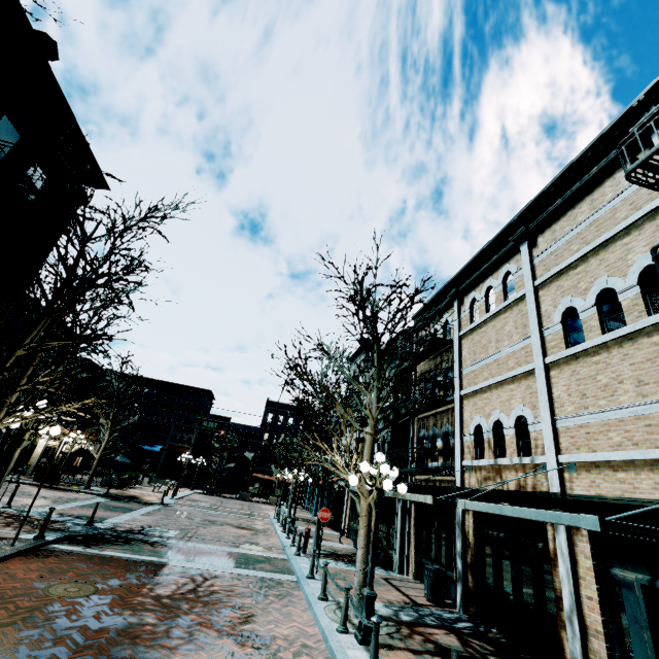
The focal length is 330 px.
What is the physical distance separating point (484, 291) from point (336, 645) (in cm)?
1141

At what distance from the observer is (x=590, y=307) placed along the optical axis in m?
8.02

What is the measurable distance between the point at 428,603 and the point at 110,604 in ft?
28.7

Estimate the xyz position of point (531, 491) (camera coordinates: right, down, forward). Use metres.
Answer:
(5.06, 4.06, 8.24)

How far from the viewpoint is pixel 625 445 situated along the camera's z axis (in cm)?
659

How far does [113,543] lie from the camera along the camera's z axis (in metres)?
11.4

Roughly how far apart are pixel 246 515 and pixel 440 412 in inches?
749

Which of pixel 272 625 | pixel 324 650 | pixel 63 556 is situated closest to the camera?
pixel 324 650

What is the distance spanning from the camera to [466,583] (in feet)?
32.8

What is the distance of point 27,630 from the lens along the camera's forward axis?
5445 mm

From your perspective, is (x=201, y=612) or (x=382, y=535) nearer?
(x=201, y=612)

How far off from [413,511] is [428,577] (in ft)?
11.7

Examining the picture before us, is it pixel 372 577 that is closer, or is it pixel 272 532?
pixel 372 577

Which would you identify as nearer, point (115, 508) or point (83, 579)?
point (83, 579)

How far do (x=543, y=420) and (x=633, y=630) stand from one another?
3986 millimetres

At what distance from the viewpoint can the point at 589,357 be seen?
778 centimetres

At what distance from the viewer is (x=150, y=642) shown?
226 inches

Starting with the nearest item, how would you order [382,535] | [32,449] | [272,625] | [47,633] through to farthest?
1. [47,633]
2. [272,625]
3. [382,535]
4. [32,449]

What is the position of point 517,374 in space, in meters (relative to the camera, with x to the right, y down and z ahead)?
(5.62, 1.34, 9.85)

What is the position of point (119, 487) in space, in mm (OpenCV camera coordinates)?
(-16892, 12742, 26562)

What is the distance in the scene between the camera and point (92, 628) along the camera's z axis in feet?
19.2

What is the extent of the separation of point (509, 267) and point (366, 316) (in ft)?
18.5

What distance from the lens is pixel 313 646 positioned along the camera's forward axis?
6.56 metres
